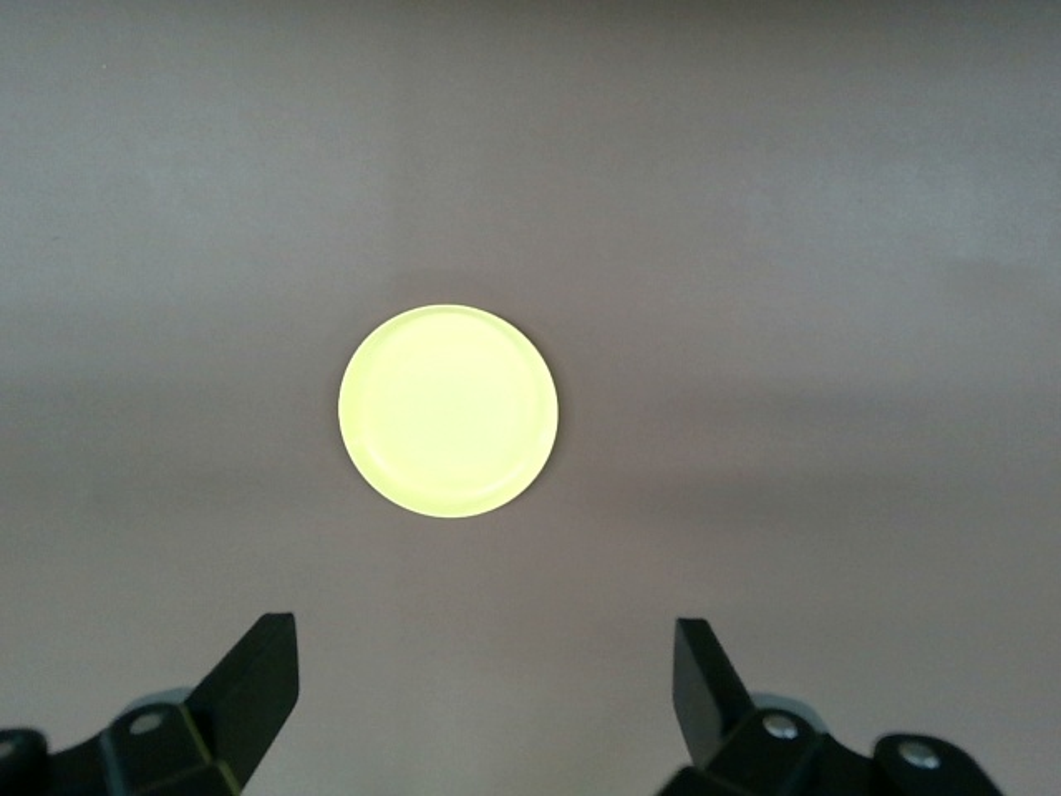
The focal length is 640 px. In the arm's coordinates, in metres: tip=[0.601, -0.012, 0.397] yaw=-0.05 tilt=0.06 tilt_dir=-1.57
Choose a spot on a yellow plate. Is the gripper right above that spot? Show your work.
Yellow plate: at (448, 393)
Spot straight below the gripper: (516, 389)
Gap right in the picture ≈ -0.058 m
Gap up in the picture ≈ -0.004 m
Picture right, in the arm's axes = (cos(yaw), sin(yaw)) = (cos(-0.05), sin(-0.05)) = (0.999, -0.050)
Picture up, in the arm's axes = (-sin(yaw), cos(yaw)) = (0.050, 0.999)
Move = gap right · picture right + gap up · picture up = -0.058 · (0.999, -0.050) + (-0.004) · (0.050, 0.999) = (-0.058, -0.001) m
Goal = tip + move = (0.601, -0.012) + (-0.058, -0.001) = (0.543, -0.013) m
Length of the move = √((-0.058)² + (-0.001)²) = 0.058 m
Lined up (within 0.02 m)? 0.058 ≥ 0.02, so no
